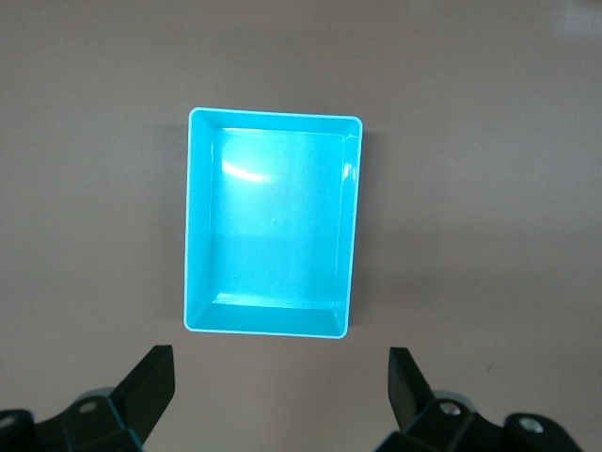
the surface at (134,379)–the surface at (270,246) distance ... 50 centimeters
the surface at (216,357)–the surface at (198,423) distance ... 13 centimeters
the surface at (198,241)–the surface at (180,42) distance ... 32 centimeters
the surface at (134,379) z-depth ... 12 centimeters
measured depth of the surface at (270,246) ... 62 centimeters
